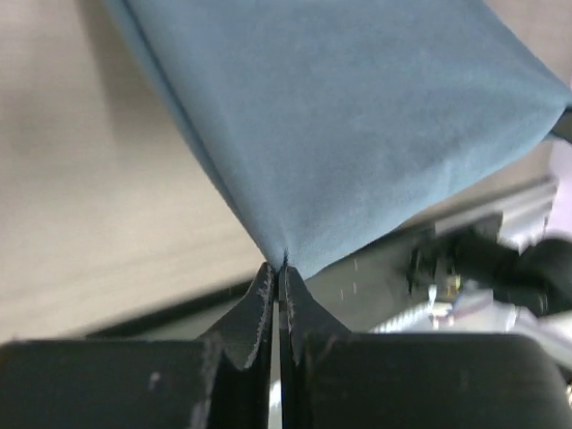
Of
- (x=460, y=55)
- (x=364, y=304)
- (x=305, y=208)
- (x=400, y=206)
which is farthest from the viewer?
(x=364, y=304)

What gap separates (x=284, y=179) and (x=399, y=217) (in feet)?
0.199

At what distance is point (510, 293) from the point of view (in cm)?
43.8

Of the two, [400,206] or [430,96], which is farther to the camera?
[430,96]

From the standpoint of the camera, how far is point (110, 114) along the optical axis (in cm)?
22.1

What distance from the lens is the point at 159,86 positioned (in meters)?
0.179

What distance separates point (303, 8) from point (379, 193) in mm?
124

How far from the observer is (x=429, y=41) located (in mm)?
249

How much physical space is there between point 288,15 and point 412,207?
127mm

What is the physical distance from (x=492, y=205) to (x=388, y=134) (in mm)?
415

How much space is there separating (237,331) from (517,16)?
0.508m

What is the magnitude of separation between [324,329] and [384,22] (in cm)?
22.3

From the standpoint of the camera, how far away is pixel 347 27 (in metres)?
0.239

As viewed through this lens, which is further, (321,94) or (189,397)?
(321,94)

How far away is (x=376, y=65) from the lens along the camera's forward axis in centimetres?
22.9

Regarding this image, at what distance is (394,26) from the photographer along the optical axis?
251 millimetres

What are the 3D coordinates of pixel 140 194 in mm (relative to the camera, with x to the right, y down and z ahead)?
(-87, -12, 244)

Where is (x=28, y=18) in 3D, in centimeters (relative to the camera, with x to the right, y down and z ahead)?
(-11.8, -9.0, 18.7)

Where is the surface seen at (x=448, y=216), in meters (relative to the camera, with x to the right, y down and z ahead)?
(0.195, 0.002, 0.488)

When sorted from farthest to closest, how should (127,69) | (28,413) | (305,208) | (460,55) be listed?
(460,55)
(127,69)
(305,208)
(28,413)

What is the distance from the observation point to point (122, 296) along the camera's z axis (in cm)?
25.7

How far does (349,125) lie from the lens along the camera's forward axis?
0.660 ft
